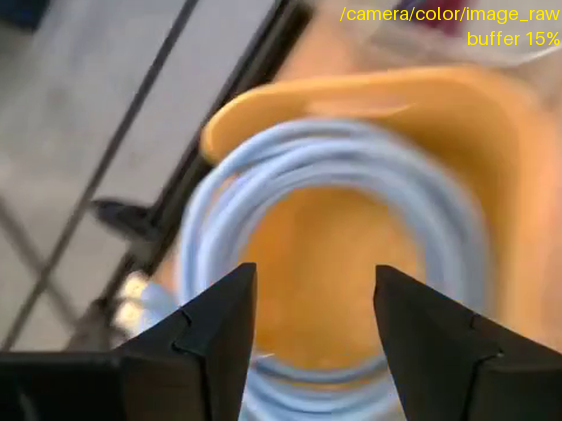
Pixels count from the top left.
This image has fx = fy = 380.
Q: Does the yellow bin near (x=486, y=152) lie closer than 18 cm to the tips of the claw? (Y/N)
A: Y
